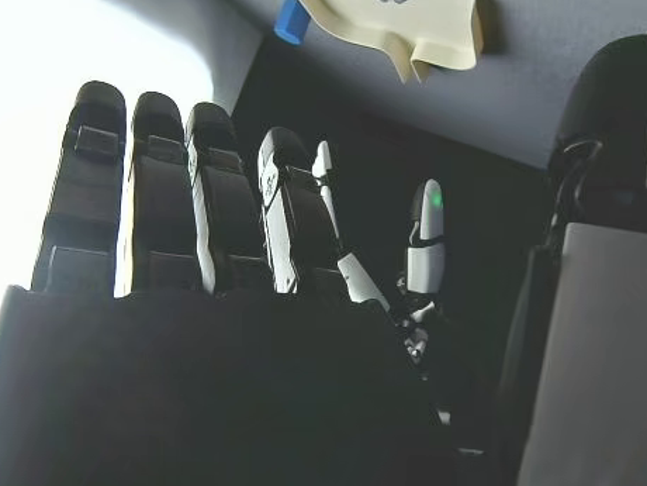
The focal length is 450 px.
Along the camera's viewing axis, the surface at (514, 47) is 42 cm out.
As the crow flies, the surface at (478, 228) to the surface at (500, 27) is 43 cm.
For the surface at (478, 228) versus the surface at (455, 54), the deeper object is the surface at (478, 228).
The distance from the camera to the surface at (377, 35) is 49 cm.
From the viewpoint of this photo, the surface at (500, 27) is 39 cm away.
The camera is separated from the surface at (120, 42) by 48 cm.
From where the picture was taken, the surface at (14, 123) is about 42 cm away.
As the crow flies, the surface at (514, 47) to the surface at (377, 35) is 15 cm.
